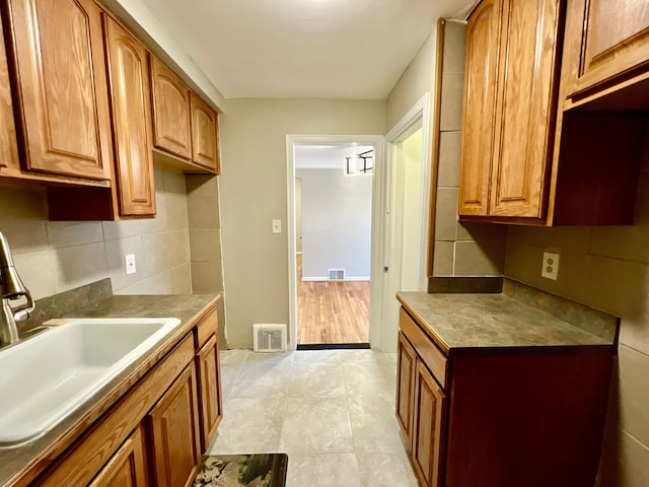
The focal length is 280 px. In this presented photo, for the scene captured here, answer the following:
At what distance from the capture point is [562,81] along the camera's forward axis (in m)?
0.87

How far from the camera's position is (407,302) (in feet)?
4.66

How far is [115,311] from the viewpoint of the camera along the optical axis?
1309 millimetres

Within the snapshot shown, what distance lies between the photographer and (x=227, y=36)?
151cm

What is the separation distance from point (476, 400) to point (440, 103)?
54.2 inches

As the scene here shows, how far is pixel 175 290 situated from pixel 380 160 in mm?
2000

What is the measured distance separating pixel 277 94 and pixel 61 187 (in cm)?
165

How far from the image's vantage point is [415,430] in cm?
130

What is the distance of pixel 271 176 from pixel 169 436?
1.91 metres

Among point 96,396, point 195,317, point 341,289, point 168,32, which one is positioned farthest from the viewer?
point 341,289

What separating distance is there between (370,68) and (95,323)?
82.0 inches

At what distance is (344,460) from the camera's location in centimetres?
150

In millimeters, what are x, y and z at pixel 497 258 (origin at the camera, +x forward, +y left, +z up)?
(1558, -973, -83)

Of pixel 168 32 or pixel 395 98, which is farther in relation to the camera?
pixel 395 98

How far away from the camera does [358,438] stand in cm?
163

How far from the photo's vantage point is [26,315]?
1.01m

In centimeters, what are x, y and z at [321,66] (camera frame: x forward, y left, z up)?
(183, 2, 117)

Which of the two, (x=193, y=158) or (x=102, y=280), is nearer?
(x=102, y=280)

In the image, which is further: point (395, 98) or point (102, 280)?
point (395, 98)

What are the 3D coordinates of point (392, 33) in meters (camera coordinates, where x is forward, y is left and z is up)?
(1.50, -0.37, 1.13)

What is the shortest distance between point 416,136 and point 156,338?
2338 mm

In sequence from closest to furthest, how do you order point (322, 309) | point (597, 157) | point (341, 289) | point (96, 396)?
point (96, 396)
point (597, 157)
point (322, 309)
point (341, 289)

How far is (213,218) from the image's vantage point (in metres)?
2.42
